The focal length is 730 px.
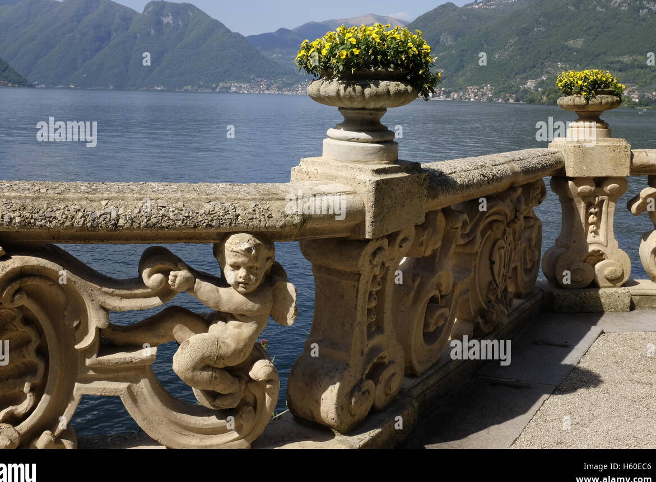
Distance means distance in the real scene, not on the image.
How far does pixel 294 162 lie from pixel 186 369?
144 feet

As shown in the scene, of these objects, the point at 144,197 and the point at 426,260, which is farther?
the point at 426,260

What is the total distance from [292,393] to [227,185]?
1.16 m

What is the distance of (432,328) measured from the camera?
4.47 metres

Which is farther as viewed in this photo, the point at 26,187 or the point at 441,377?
the point at 441,377

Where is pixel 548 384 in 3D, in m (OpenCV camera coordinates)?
(1.45, 0.95, 4.84)

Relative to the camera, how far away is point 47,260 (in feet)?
9.14

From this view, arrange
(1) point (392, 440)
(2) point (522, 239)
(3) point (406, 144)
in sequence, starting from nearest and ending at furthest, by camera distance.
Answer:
(1) point (392, 440), (2) point (522, 239), (3) point (406, 144)

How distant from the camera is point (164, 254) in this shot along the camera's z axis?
2.93 metres

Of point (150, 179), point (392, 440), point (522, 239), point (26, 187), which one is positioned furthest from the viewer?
point (150, 179)

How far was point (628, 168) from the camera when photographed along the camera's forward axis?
6355 mm

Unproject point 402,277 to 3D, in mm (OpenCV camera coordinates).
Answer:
(437, 217, 4293)

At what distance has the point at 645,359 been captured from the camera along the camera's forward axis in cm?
537

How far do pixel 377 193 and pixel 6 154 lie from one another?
48.6m

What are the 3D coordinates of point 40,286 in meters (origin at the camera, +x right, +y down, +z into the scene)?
(-1.11, 0.17, 2.79)

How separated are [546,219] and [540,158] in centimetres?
2536

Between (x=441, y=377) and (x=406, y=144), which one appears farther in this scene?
(x=406, y=144)

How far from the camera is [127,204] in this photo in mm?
2792

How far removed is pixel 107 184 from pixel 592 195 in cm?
487

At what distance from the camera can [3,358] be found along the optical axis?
2831mm

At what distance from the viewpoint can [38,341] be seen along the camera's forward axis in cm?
291

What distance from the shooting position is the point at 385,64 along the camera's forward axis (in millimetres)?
3504

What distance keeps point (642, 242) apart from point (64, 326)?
544cm
